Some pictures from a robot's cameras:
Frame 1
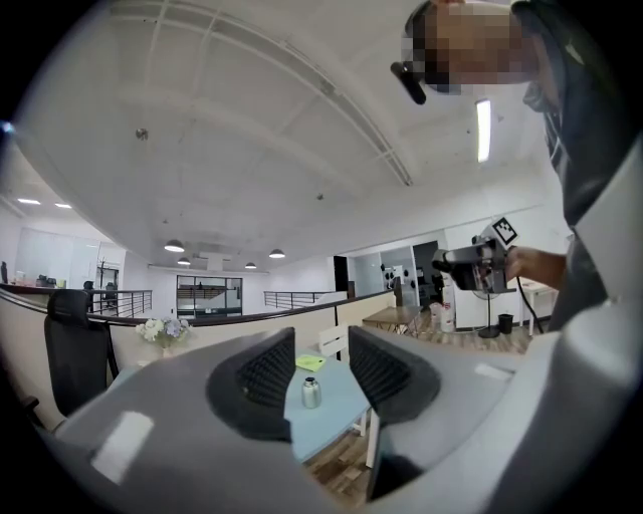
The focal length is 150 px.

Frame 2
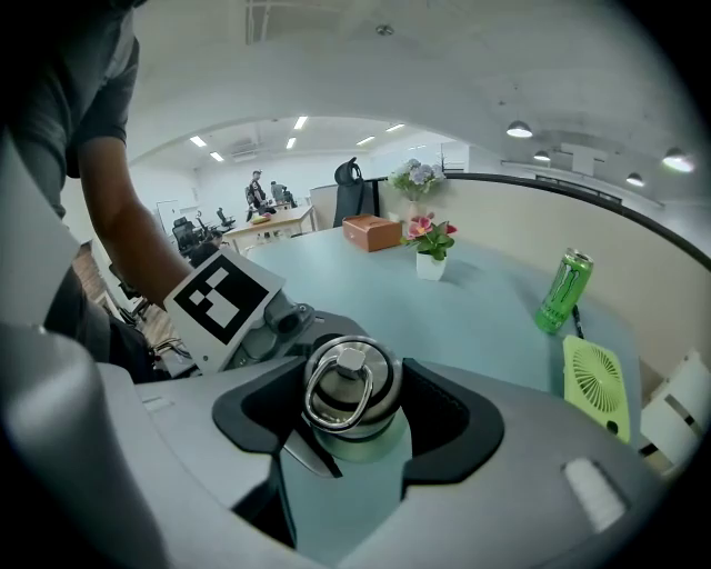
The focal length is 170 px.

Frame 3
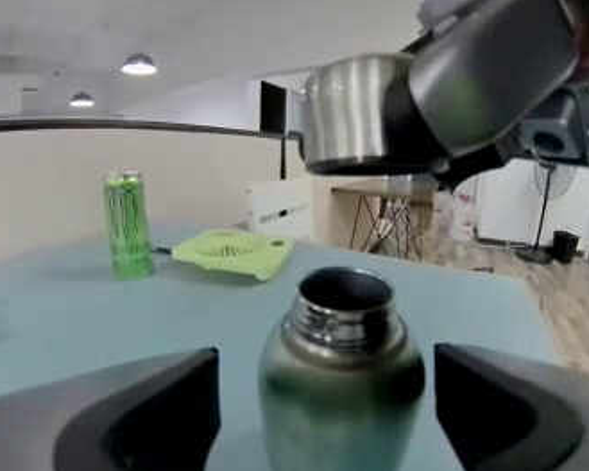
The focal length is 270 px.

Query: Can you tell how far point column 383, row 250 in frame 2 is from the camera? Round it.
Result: That's 0.6 m.
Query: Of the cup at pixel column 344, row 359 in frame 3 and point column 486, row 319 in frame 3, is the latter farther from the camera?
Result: yes
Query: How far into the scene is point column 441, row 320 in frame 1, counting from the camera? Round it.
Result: Maybe 2.7 m.
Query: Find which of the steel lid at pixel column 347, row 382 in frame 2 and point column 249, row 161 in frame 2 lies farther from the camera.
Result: The more distant is point column 249, row 161 in frame 2.
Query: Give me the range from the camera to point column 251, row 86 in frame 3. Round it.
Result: Looks like 4.1 m.
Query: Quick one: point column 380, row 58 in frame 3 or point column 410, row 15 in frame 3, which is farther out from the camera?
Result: point column 410, row 15 in frame 3
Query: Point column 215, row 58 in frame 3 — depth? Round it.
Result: The camera is 3.9 m from point column 215, row 58 in frame 3.
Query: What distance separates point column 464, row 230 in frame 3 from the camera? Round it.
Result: Point column 464, row 230 in frame 3 sits about 3.0 m away.
